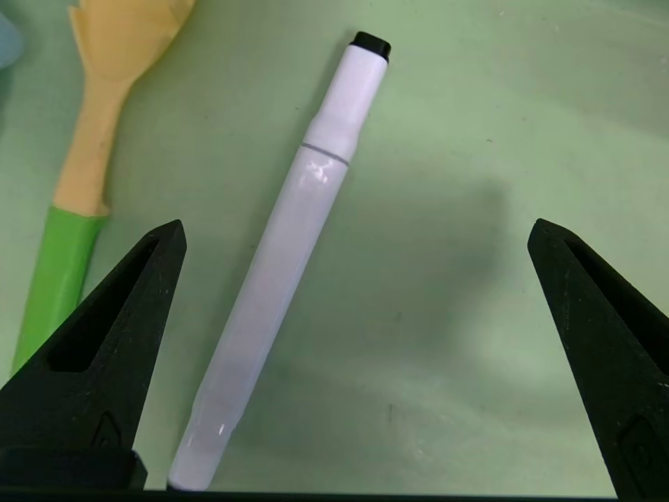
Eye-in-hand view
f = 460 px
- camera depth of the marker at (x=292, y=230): 15.0 cm.
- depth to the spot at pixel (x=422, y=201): 16.1 cm.
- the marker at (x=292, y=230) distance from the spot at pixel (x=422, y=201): 4.7 cm.
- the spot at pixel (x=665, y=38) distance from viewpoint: 16.0 cm.
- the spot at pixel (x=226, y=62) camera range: 15.9 cm.
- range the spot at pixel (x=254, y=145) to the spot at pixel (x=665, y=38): 14.6 cm.
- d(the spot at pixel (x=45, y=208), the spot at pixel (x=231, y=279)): 7.1 cm.
